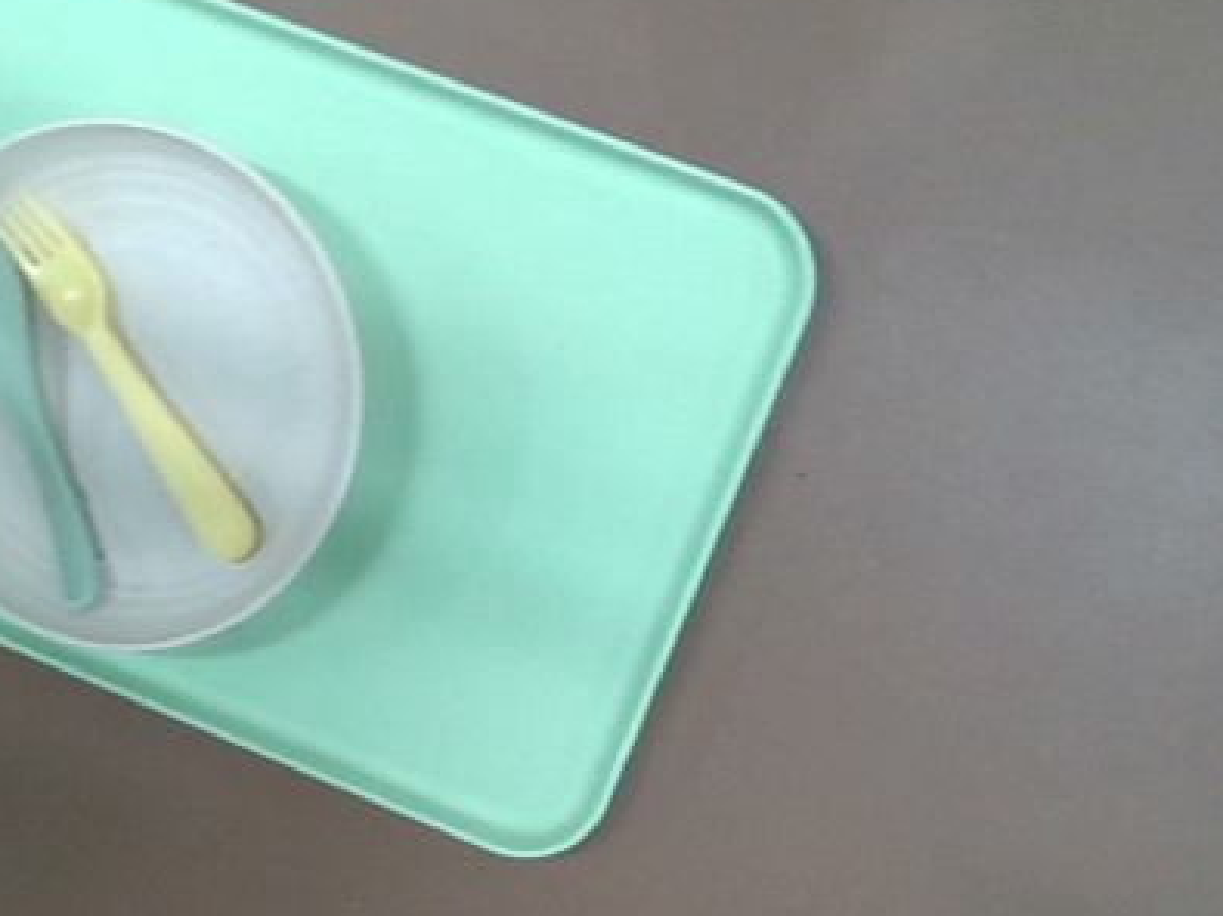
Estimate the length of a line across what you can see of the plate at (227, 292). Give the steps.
Actual size ≈ 19.9 cm
Edges: (116, 122), (116, 645)
Size in pixels = 645 - 122 = 523 px
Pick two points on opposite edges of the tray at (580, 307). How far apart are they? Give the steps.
Actual size ≈ 27.0 cm
Edges: (124, 696), (371, 54)
Size in pixels = √((371 - 124)² + (696 - 54)²) = 688 px
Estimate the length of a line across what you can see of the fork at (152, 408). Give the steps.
Actual size ≈ 16.2 cm
Edges: (13, 199), (250, 554)
Size in pixels = √((250 - 13)² + (554 - 199)²) = 427 px
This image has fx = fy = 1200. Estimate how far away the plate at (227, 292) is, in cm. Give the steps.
Distance from the camera = focal length · actual size / size in pixels = 1200 · 19.9 / 523 = 45.7 cm
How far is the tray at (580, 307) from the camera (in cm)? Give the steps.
Distance from the camera = focal length · actual size / size in pixels = 1200 · 27.0 / 688 = 47.1 cm
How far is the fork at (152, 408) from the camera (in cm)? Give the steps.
Distance from the camera = focal length · actual size / size in pixels = 1200 · 16.2 / 427 = 45.5 cm
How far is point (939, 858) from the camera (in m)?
0.45
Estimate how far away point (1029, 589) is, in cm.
43.5
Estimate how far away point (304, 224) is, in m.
0.43
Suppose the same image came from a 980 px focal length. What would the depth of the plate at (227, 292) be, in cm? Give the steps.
Distance from the camera = focal length · actual size / size in pixels = 980 · 19.9 / 523 = 37.3 cm
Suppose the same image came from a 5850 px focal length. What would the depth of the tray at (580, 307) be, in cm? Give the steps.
Distance from the camera = focal length · actual size / size in pixels = 5850 · 27.0 / 688 = 229.6 cm
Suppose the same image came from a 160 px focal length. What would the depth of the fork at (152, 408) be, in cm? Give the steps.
Distance from the camera = focal length · actual size / size in pixels = 160 · 16.2 / 427 = 6.1 cm
